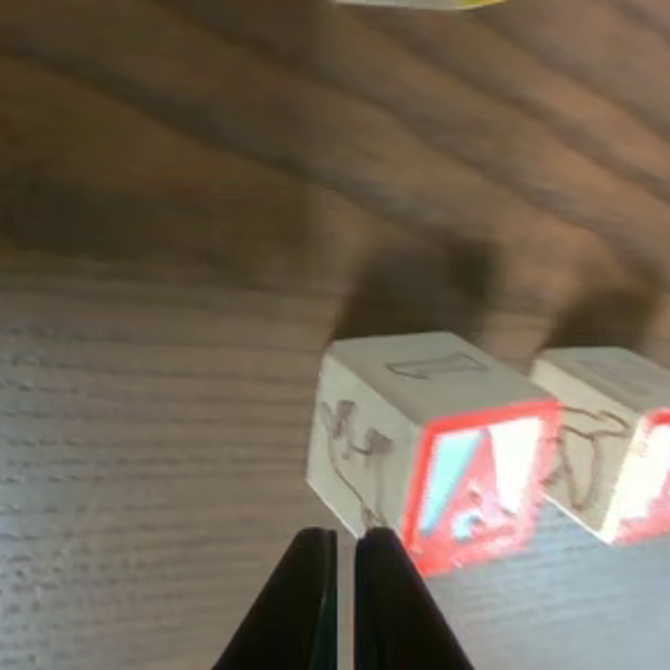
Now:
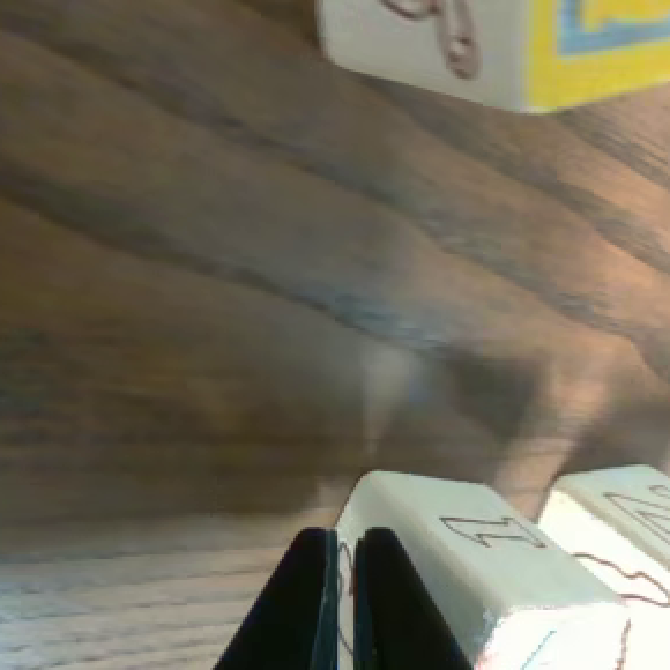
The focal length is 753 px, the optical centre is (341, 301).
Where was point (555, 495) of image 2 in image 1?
[538, 364]
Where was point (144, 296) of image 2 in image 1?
[205, 174]
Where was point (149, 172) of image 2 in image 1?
[206, 81]
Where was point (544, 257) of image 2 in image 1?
[511, 158]
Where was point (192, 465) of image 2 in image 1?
[243, 310]
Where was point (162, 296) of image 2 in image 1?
[218, 175]
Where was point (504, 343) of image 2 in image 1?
[484, 228]
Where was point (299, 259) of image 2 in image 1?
[316, 151]
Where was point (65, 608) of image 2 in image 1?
[154, 418]
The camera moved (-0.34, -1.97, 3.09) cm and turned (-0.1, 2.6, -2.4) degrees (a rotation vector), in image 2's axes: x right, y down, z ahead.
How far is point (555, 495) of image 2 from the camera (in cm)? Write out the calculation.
Same point in image 1: (538, 364)
Lens distortion: small
Corrected for the turn = (538, 364) rotated by (0.1, -2.6, 2.4) degrees = (499, 369)
Parallax in y = 369 − 495 = -126 px
Pixels from centre = 369 − 301 = 68 px
Depth = (focal length × move down − pixels from centre × move ahead) / parallax = (753 × (-1.97) − 68 × 3.09) / (-126) = (-1483.41 − 210.12) / (-126) = -1693.53 / (-126) = 13.4 cm
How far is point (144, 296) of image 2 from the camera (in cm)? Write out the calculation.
Same point in image 1: (205, 174)
Lens distortion: small
Corrected for the turn = (205, 174) rotated by (0.1, -2.6, 2.4) degrees = (175, 165)
Parallax in y = 165 − 296 = -131 px
Pixels from centre = 165 − 301 = -136 px
Depth = (focal length × move down − pixels from centre × move ahead) / parallax = (753 × (-1.97) − (-136) × 3.09) / (-131) = (-1483.41 − (-420.24)) / (-131) = -1063.17 / (-131) = 8.1 cm
